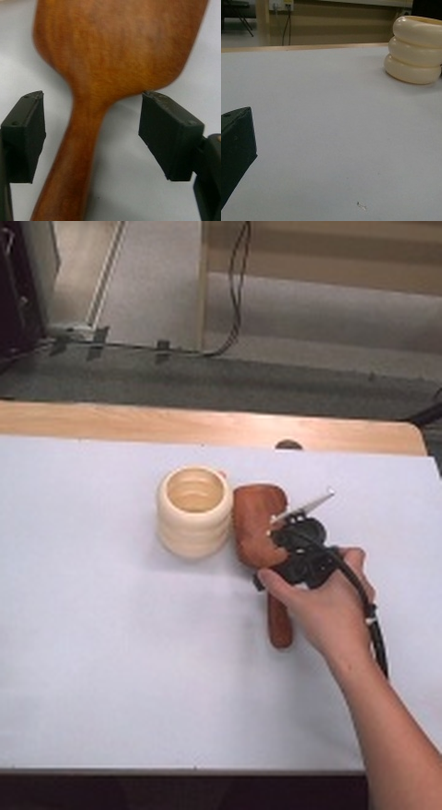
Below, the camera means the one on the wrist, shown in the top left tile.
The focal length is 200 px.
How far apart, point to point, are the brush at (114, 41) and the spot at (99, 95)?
About 24 mm, straight-line.
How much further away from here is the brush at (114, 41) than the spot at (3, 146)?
Roughly 21 mm.
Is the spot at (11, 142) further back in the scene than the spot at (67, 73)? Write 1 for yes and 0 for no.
0
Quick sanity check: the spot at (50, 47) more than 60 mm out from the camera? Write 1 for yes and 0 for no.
1
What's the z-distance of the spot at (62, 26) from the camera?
Its depth is about 84 mm.
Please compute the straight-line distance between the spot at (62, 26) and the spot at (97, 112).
Straight line: 42 mm.
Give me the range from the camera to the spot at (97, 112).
The depth is 95 mm.
